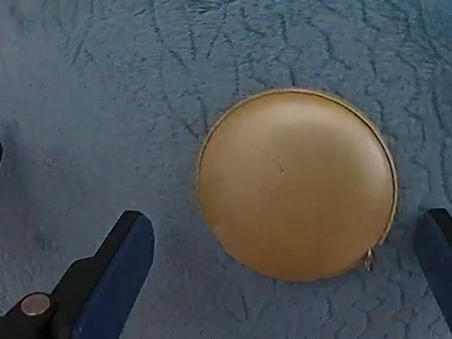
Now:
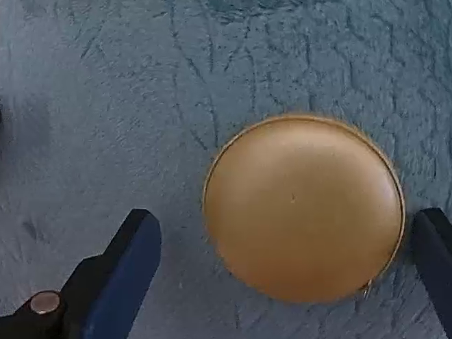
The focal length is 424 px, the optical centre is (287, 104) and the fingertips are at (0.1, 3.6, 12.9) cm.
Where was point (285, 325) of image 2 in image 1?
[293, 308]
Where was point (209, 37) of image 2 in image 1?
[188, 27]
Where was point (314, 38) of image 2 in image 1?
[288, 15]
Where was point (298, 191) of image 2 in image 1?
[286, 162]
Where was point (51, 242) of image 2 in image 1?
[59, 250]
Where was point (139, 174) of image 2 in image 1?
[136, 170]
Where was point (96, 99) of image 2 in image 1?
[90, 101]
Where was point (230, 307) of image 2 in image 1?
[236, 297]
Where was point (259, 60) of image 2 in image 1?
[238, 43]
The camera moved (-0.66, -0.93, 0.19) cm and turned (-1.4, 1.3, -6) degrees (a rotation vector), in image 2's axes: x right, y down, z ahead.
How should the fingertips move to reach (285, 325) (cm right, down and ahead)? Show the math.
Same point in image 1: (293, 308)
Lens distortion: too large to triangulate
Depth ≈ 12.1 cm
Right of the camera ≈ -0.1 cm
Down from the camera ≈ 7.0 cm
From the fingertips = (right, down, depth) − fingertips = (-0.1, 7.0, 12.1) − (0.1, 3.6, 12.9) = (-0.2, 3.4, -0.8) cm
Would the fingertips close on that exact spot? no
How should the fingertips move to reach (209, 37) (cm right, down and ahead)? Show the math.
Same point in image 1: (188, 27)
Lens distortion: small
With the camera's turn undone = (188, 27) rotated by (1.4, -1.3, 6) degrees = (187, 5)
Parallax in y = 5 − 37 = -32 px
Pixels from centre = 5 − 104 = -99 px
Depth = (focal length × move down − pixels from centre × move ahead) / parallax = (424 × (-0.93) − (-99) × 0.19) / (-32) = (-394.32 − (-18.81)) / (-32) = -375.51 / (-32) = 11.7 cm
Right of the camera = (x − centre x) × depth / focal length = (209 − 287) × 11.7 / 424 = -2.2 cm
Down from the camera = (y − centre y) × depth / focal length = (37 − 104) × 11.7 / 424 = -1.8 cm
From the fingertips = (right, down, depth) − fingertips = (-2.2, -1.8, 11.7) − (0.1, 3.6, 12.9) = (-2.3, -5.4, -1.2) cm
Would the fingertips close on that exact spot? no
